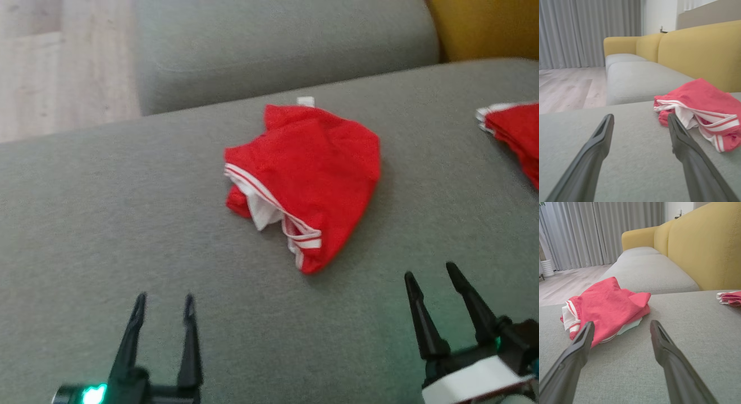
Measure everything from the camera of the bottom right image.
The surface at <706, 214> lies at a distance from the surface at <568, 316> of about 786mm.
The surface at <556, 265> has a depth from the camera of 3628mm.
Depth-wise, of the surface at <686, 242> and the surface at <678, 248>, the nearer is the surface at <686, 242>.
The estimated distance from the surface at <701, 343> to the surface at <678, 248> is 1078mm.
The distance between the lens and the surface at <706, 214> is 723mm.
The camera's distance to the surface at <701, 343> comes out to 243mm.
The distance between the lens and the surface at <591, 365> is 207mm.
